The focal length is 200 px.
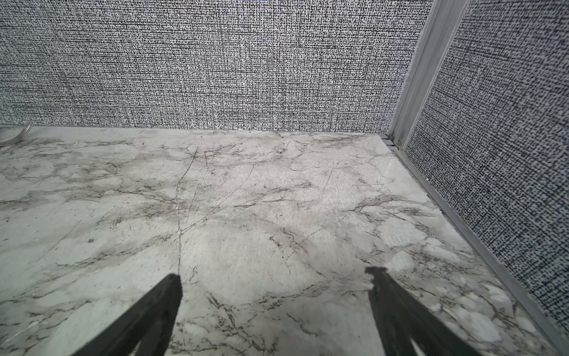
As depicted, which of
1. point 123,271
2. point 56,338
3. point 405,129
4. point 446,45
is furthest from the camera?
point 405,129

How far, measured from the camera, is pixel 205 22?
0.353m

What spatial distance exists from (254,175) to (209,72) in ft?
0.715

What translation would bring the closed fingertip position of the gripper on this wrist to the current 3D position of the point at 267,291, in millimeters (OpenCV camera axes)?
(-11, 58, 99)

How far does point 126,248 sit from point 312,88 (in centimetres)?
38.6

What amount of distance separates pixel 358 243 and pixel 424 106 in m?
0.320

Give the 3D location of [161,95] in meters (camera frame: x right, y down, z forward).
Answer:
(-0.246, -0.152, 0.419)

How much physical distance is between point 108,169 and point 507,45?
24.91 inches

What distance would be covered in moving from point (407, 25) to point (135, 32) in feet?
1.618

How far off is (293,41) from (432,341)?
406mm

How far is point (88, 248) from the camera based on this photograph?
228mm

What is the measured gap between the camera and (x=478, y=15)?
303 millimetres

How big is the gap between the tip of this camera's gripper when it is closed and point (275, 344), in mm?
105

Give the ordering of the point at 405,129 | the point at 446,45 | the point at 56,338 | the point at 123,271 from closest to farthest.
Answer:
the point at 56,338 → the point at 123,271 → the point at 446,45 → the point at 405,129

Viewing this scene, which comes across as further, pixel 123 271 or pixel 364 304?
pixel 123 271

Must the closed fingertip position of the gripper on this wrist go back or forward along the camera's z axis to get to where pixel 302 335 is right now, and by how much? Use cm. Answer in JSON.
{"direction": "forward", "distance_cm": 7.3}

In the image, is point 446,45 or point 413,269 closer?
point 413,269

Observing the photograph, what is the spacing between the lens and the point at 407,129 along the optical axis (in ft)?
1.332

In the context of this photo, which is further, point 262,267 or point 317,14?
point 317,14

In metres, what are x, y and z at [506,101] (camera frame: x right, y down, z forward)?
(0.312, -0.091, 0.270)

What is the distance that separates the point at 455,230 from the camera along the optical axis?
257 mm

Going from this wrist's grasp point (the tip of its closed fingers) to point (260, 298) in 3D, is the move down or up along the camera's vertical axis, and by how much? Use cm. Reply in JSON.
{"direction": "down", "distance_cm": 6.1}

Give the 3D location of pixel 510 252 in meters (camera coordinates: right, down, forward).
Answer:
(0.302, 0.097, 0.257)

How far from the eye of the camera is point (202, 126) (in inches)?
17.73

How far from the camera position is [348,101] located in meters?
0.417

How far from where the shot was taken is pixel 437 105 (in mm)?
370

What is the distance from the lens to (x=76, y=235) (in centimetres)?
24.1
